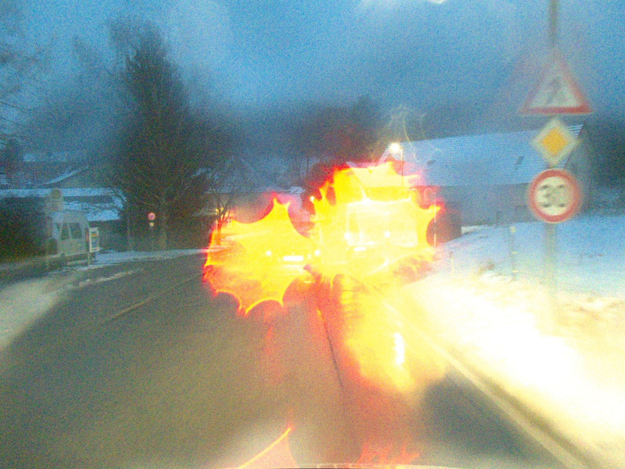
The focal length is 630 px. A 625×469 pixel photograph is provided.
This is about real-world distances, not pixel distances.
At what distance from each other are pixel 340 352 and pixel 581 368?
2.99 metres

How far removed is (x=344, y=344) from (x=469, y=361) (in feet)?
5.80

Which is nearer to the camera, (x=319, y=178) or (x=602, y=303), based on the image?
(x=602, y=303)

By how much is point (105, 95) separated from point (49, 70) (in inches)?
1319

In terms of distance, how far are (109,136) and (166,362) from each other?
107 ft

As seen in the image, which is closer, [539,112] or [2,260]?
[539,112]

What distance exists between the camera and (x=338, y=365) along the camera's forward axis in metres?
7.35

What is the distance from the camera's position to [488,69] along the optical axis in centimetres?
709

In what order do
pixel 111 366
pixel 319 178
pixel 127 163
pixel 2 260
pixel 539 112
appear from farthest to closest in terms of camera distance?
pixel 319 178, pixel 127 163, pixel 2 260, pixel 111 366, pixel 539 112

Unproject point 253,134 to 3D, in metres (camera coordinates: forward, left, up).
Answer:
(43.50, 4.09, 6.60)

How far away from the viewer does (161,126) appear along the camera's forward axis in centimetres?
3735

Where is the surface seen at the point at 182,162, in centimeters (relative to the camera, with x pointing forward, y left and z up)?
(4557, 937, 495)

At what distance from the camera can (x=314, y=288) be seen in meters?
16.5

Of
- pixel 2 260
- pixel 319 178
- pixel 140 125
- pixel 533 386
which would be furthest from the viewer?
pixel 319 178

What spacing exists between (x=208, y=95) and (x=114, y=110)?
5.72 metres

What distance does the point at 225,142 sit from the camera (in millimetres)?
39599

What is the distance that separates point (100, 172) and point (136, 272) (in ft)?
39.2

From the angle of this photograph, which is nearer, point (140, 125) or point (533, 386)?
point (533, 386)

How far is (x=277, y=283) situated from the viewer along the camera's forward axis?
16307 millimetres

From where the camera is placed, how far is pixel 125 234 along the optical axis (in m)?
53.4

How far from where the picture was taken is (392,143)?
75822 mm

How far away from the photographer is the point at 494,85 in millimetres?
7166

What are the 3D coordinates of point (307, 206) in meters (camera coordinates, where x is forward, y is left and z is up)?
(74.36, 0.56, 3.10)
